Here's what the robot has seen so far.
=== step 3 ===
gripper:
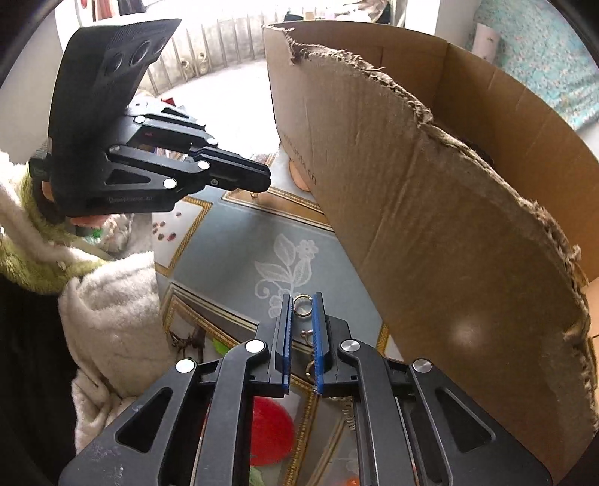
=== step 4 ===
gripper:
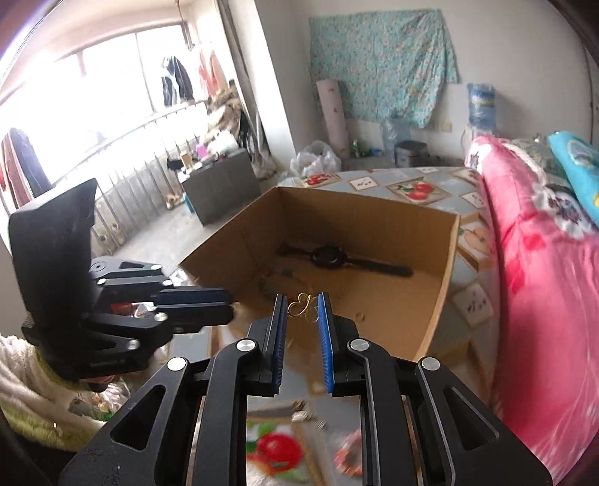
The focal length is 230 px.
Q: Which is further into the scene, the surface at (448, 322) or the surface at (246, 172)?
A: The surface at (246, 172)
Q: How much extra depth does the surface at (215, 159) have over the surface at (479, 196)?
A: Around 44.1 in
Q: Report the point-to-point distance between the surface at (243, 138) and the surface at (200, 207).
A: Around 33.2 in
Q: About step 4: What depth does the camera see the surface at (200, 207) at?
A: Around 61.2 in
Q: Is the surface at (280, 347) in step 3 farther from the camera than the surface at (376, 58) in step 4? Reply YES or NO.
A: NO
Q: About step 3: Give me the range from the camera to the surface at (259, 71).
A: Around 59.0 in
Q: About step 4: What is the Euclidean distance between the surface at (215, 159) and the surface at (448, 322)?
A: Around 67.7 in
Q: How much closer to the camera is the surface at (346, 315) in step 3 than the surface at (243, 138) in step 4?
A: 71.3 in
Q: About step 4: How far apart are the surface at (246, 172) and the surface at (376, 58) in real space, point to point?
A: Around 59.1 in
